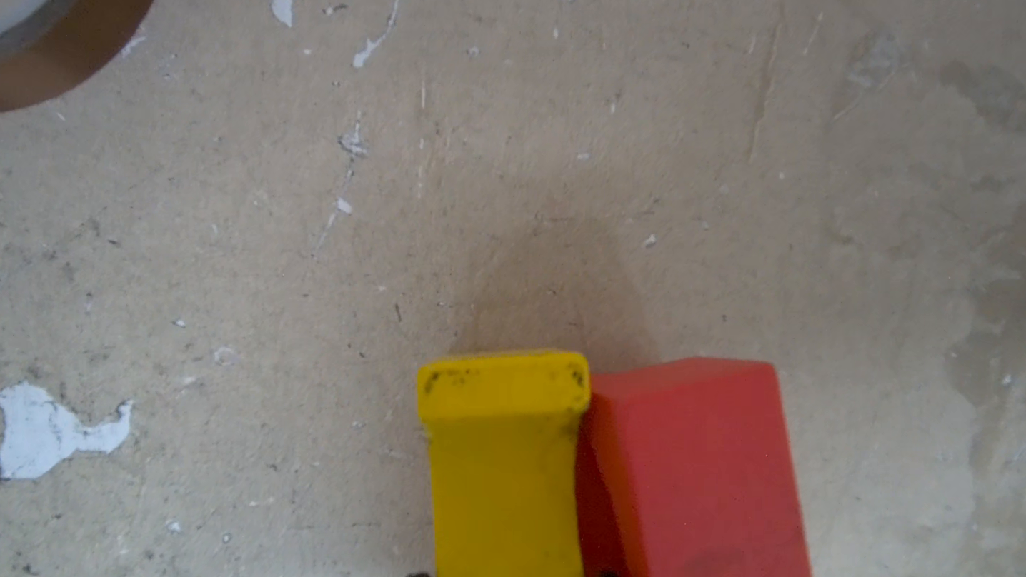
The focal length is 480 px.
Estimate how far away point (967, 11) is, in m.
0.135
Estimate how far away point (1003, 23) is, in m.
0.136
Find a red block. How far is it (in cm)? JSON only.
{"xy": [702, 533], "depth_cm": 8.0}
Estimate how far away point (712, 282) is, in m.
0.128
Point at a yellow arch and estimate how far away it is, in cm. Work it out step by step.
Pixel: (509, 496)
Endpoints: (434, 550), (579, 543)
Span in the image = sqrt((579 - 434)**2 + (550 - 543)**2) = 145 px
Physical span ~ 2.6 cm
Distance from the camera = focal length * physical span / span in the image = 480 * 2.6 / 145 = 8.6 cm
